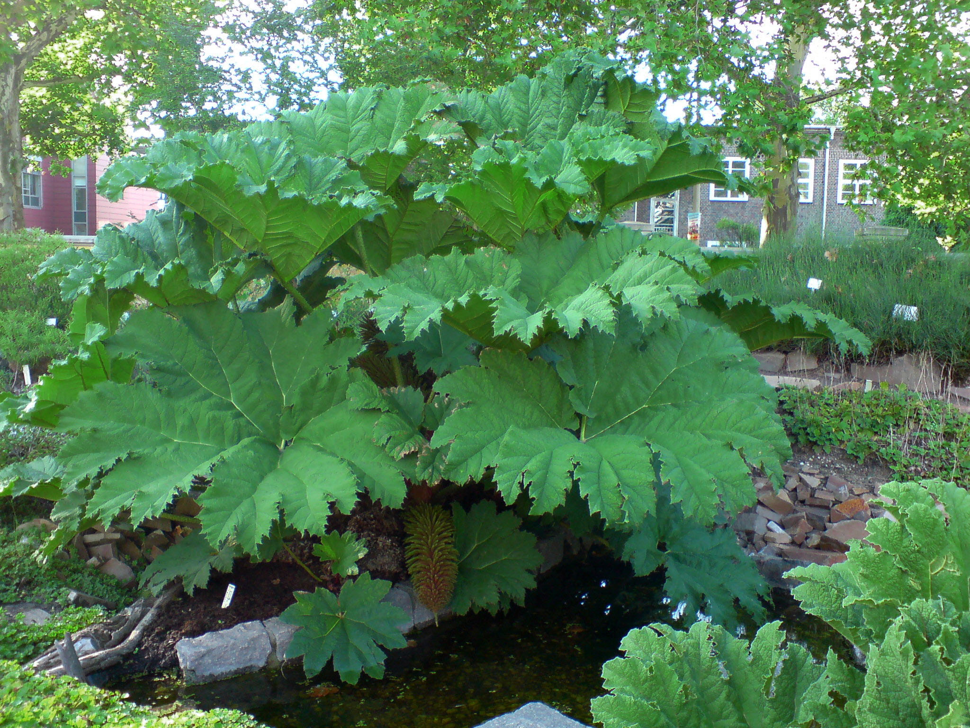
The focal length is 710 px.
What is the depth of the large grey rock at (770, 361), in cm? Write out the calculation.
Edges: (753, 356), (785, 356)
Physical size: about 24.8 cm
Size in pixels = 785 - 753 = 32 px
Depth = focal length * physical size / size in pixels = 710 * 24.8 / 32 = 550.2 cm
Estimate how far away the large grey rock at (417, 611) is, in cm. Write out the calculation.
Edges: (402, 633), (449, 608)
Physical size: about 18.9 cm
Size in pixels = sqrt((449 - 402)^2 + (633 - 608)^2) = 53 px
Depth = focal length * physical size / size in pixels = 710 * 18.9 / 53 = 253.2 cm
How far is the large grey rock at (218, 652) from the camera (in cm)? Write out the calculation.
Edges: (179, 664), (270, 641)
Physical size: about 30.0 cm
Size in pixels = sqrt((270 - 179)^2 + (664 - 641)^2) = 94 px
Depth = focal length * physical size / size in pixels = 710 * 30.0 / 94 = 226.6 cm
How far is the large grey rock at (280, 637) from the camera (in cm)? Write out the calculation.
Edges: (267, 619), (283, 663)
Physical size: about 15.7 cm
Size in pixels = sqrt((283 - 267)^2 + (663 - 619)^2) = 47 px
Depth = focal length * physical size / size in pixels = 710 * 15.7 / 47 = 237.2 cm
